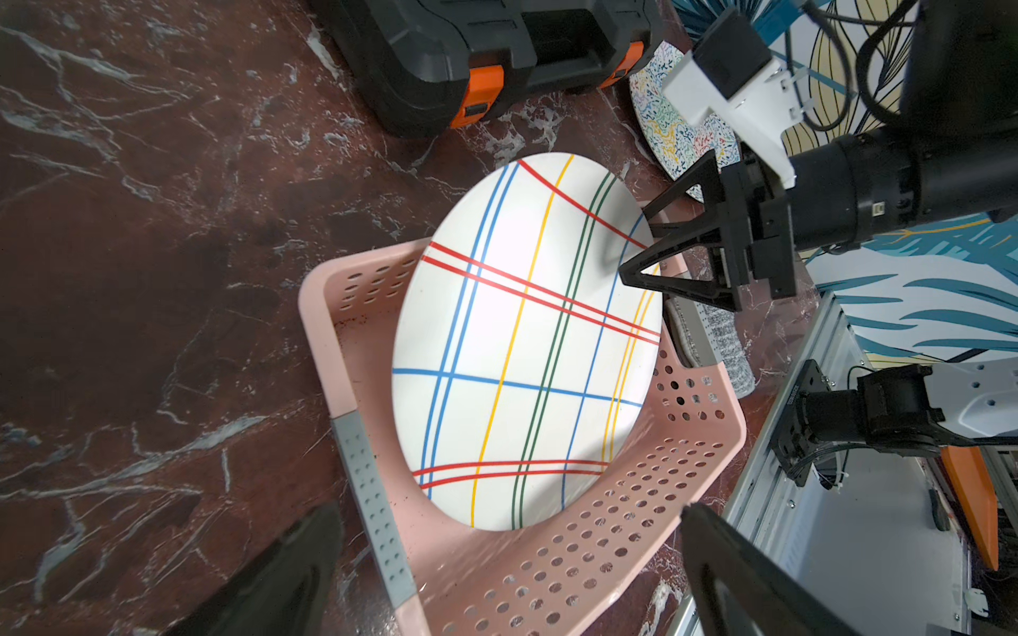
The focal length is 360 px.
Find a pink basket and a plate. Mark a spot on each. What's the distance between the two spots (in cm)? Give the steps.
Pink basket: pixel (535, 579), depth ~ 23.3 cm
Plate: pixel (525, 356), depth ~ 24.4 cm
Offset across the image ~ 13.6 cm
Depth offset = 24.4 - 23.3 = 1.1 cm
Total distance = sqrt(offset across the image**2 + depth offset**2) = sqrt(13.6**2 + 1.1**2) = 13.6 cm
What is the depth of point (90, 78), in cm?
20.6
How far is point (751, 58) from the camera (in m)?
0.18
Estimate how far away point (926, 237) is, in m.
0.57
